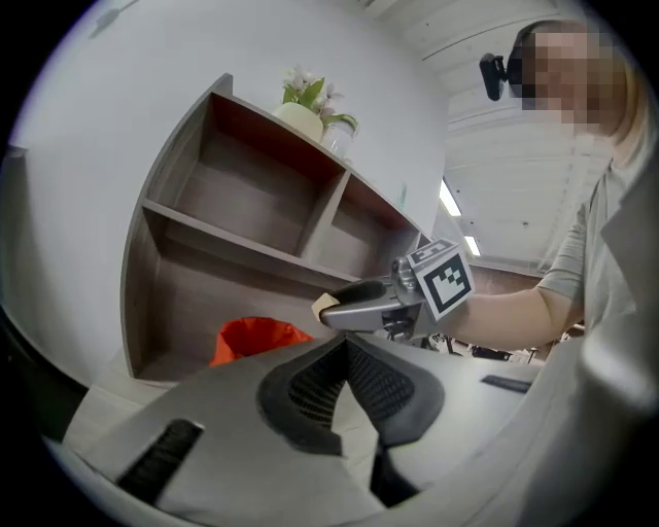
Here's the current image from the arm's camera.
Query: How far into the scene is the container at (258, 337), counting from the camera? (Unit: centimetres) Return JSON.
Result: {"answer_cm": 27.8}
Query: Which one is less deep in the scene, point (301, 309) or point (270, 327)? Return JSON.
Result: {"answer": "point (270, 327)"}
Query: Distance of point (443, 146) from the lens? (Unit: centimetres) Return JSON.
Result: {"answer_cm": 75.9}
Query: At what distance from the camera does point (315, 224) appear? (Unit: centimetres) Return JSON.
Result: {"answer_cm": 32.6}
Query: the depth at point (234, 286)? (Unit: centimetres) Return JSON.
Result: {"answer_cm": 32.6}
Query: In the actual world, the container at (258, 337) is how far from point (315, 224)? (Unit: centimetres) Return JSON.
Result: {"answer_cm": 26.3}
